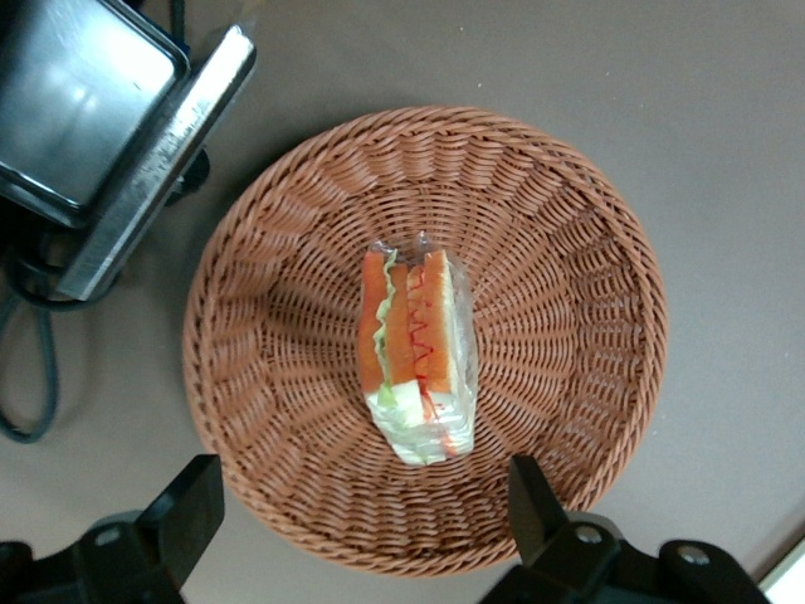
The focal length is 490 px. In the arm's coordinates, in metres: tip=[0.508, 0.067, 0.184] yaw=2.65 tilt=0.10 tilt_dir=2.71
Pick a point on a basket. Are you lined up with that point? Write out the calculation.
Basket: pixel (566, 228)
Going straight down, the gripper lands at: (366, 405)
Error right in the image: about 0.132 m
Error up in the image: about 0.078 m
Image right, in the arm's axes = (cos(yaw), sin(yaw)) = (cos(2.65), sin(2.65)) = (-0.882, 0.472)
Image up, in the arm's axes = (-sin(yaw), cos(yaw)) = (-0.472, -0.882)
Move = error right * image right + error up * image up = 0.132 * (-0.882, 0.472) + 0.078 * (-0.472, -0.882) = (-0.153, -0.006) m
Goal = tip + move = (0.508, 0.067) + (-0.153, -0.006) = (0.355, 0.061) m
Distance to move = sqrt((-0.153)^2 + (-0.006)^2) = 0.153 m
Lined up (within 0.02 m)? 0.153 >= 0.02, so no
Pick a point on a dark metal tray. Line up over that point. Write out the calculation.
Dark metal tray: pixel (89, 113)
Going straight down, the gripper lands at: (366, 405)
Error right in the image: about -0.136 m
Error up in the image: about 0.138 m
Image right, in the arm's axes = (cos(yaw), sin(yaw)) = (cos(2.65), sin(2.65)) = (-0.882, 0.472)
Image up, in the arm's axes = (-sin(yaw), cos(yaw)) = (-0.472, -0.882)
Move = error right * image right + error up * image up = -0.136 * (-0.882, 0.472) + 0.138 * (-0.472, -0.882) = (0.055, -0.186) m
Goal = tip + move = (0.508, 0.067) + (0.055, -0.186) = (0.563, -0.119) m
Distance to move = sqrt(0.055^2 + (-0.186)^2) = 0.194 m
Already lined up (within 0.02 m)? 0.194 >= 0.02, so no
